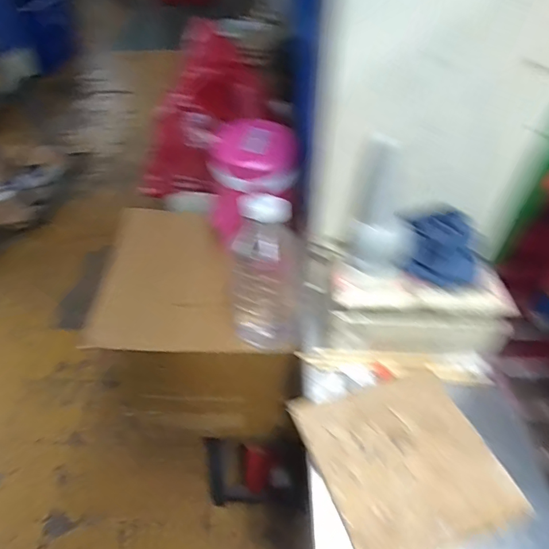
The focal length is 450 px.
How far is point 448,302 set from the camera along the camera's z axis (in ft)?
1.70

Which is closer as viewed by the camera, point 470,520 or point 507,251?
point 470,520

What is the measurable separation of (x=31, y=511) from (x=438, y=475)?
1140 mm

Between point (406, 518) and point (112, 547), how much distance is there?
989 millimetres

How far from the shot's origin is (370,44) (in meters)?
0.42

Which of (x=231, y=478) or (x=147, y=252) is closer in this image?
(x=147, y=252)

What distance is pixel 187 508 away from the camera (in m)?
1.19

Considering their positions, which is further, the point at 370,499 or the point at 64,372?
the point at 64,372

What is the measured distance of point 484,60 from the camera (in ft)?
1.44

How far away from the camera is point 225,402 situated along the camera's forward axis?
81.2cm

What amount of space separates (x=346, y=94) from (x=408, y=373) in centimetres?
32.5

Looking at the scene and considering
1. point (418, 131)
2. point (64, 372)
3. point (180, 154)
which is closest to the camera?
point (418, 131)

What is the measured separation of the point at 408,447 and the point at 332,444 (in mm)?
82

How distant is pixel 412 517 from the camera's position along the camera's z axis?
0.44 m

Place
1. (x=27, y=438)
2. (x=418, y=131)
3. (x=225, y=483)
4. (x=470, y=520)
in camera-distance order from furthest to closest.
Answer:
(x=27, y=438) > (x=225, y=483) > (x=418, y=131) > (x=470, y=520)

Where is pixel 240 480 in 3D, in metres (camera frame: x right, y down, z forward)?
(-0.087, 0.524, 1.158)

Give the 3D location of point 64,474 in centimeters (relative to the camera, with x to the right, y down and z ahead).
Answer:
(-58.3, 55.2, 125.0)

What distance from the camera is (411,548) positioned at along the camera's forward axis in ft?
1.38

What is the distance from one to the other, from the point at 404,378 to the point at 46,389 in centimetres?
132.7

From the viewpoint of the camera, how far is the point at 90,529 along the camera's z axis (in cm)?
116.3

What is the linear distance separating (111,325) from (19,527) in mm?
781

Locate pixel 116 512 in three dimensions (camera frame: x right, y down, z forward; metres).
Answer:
(-0.414, 0.622, 1.187)

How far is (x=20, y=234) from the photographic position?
2.01m
